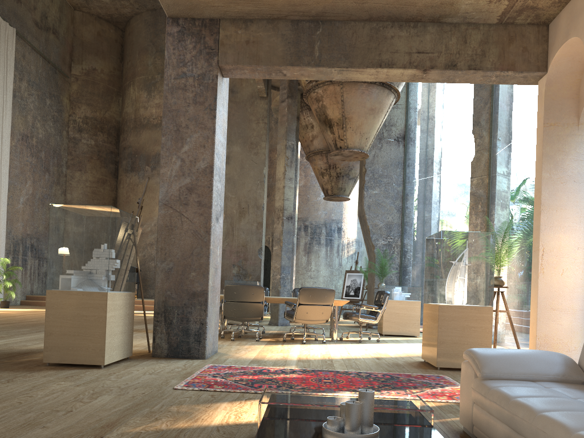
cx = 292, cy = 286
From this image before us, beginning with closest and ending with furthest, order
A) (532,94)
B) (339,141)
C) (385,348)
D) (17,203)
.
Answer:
(385,348)
(339,141)
(532,94)
(17,203)

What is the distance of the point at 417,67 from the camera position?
5568mm

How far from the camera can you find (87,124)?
2001 centimetres

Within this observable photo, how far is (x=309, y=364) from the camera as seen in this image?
5.55 metres

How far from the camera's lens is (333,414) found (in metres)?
2.45

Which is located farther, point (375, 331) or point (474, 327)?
point (375, 331)

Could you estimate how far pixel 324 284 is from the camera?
19.1 meters

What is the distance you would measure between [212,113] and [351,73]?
1650 millimetres

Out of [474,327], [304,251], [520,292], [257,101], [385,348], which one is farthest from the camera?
[520,292]

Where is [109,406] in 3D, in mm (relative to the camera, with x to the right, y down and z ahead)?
(-1187, 780, 3255)

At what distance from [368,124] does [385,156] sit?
2.24 metres

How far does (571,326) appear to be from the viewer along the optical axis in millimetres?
5526

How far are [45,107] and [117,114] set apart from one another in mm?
3505

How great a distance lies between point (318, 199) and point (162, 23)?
9.10m

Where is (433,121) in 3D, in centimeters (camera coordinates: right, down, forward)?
(761, -890, 2703)

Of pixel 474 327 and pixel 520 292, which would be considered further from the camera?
pixel 520 292

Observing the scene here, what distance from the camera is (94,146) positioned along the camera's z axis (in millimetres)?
20219

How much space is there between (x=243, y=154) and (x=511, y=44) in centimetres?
801

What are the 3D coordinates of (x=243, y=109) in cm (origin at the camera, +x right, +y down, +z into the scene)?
(-123, -447, 1266)

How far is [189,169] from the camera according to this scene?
223 inches

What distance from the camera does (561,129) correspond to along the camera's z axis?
5559mm

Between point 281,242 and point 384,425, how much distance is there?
9.59m
